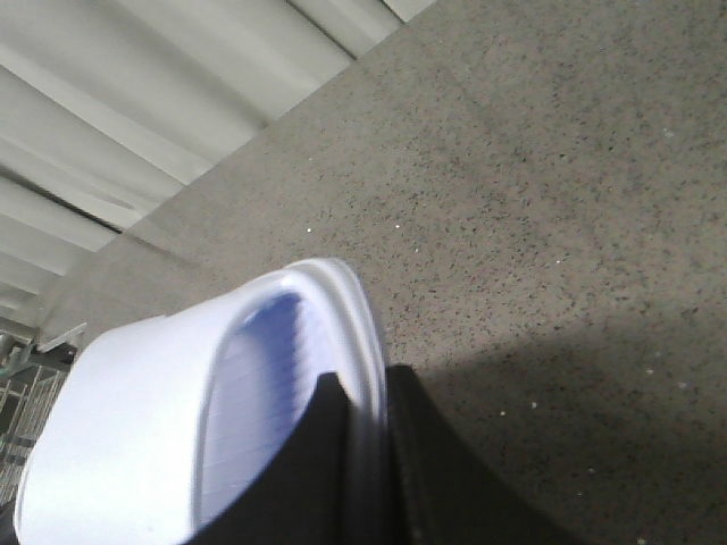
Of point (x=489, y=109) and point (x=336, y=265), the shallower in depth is point (x=336, y=265).
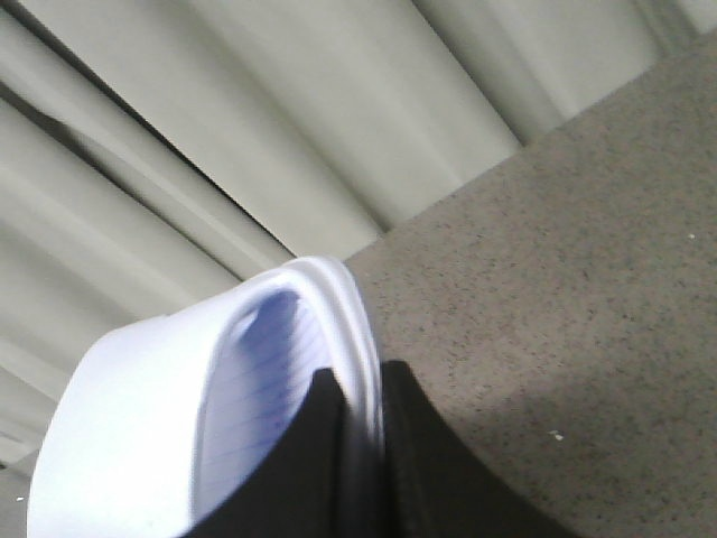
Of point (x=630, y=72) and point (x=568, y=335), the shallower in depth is point (x=568, y=335).
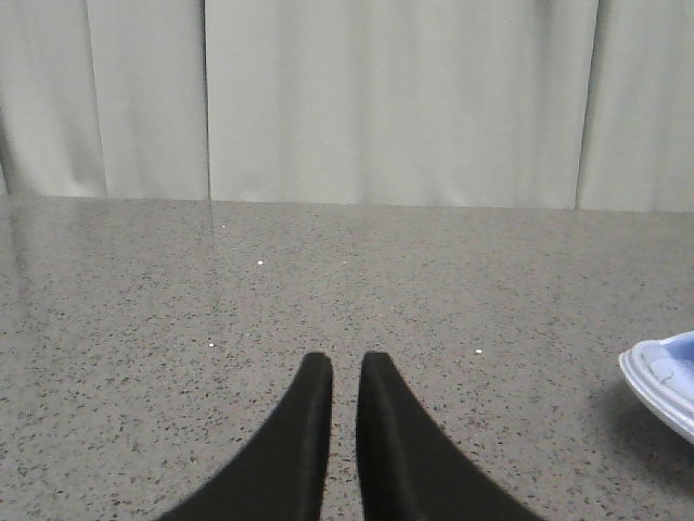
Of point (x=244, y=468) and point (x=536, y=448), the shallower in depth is point (x=244, y=468).
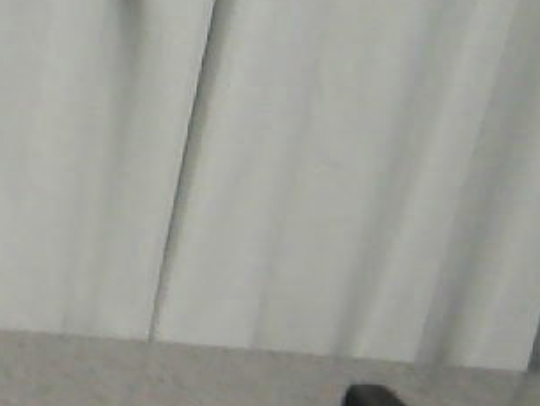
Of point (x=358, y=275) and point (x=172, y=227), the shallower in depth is point (x=172, y=227).
